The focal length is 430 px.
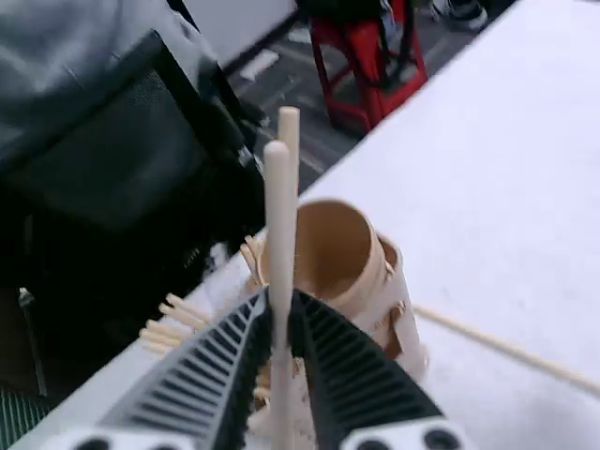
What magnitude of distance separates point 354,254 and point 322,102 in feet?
5.183

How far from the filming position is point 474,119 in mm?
463

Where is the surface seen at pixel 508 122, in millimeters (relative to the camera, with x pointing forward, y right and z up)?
(449, 229, 102)

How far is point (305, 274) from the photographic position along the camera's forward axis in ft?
0.996

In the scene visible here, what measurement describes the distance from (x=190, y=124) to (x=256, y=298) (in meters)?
0.577

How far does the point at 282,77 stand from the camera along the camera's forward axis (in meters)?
1.961

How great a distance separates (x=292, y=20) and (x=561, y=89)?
208.9 centimetres

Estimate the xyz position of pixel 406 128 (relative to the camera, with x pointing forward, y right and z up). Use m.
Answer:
(0.482, 0.131, 0.103)

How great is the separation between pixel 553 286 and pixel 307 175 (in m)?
1.252

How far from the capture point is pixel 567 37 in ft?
1.597

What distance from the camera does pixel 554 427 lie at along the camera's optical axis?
0.304 metres

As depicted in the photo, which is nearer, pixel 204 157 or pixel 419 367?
pixel 419 367

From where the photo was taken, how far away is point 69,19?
0.517 meters

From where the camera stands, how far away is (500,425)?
314mm

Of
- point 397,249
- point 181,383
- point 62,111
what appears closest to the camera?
point 181,383

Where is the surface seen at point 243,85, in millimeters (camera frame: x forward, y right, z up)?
(2018, -221, 633)

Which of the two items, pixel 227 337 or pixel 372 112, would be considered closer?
pixel 227 337

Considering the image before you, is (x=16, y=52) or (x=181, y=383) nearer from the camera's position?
(x=181, y=383)

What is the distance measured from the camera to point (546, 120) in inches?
17.22

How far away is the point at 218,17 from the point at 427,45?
3.346 feet

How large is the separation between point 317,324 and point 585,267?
1.098ft

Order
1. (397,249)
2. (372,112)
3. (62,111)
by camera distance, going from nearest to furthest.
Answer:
(397,249) → (62,111) → (372,112)

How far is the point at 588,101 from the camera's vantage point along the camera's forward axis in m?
0.434
